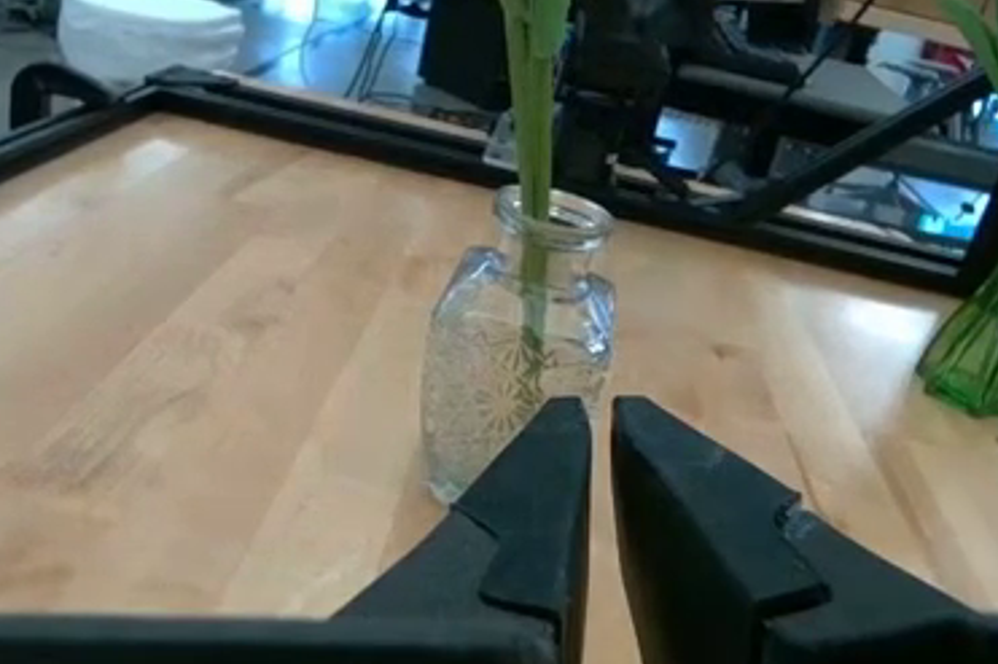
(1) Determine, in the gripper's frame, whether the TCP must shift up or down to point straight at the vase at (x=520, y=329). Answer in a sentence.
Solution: You'd move down.
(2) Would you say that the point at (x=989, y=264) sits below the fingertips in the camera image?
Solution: No.
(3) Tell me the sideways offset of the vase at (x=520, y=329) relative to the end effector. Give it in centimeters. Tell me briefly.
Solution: Around 1.0 cm left.
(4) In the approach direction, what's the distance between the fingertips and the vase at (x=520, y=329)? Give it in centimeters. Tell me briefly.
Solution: Looks like 19.9 cm.
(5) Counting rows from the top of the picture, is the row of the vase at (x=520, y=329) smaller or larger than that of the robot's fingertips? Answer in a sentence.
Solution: The row number is smaller for the vase at (x=520, y=329).
